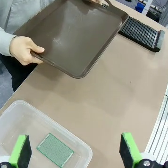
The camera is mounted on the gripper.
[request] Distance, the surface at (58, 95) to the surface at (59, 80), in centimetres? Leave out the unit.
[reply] 6.7
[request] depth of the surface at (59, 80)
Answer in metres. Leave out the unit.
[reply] 0.731
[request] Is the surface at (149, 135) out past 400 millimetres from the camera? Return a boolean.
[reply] true
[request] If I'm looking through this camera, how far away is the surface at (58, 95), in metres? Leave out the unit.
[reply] 0.701
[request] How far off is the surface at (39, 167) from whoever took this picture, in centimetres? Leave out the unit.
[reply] 55.6
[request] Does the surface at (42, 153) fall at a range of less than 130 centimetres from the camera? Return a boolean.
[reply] true
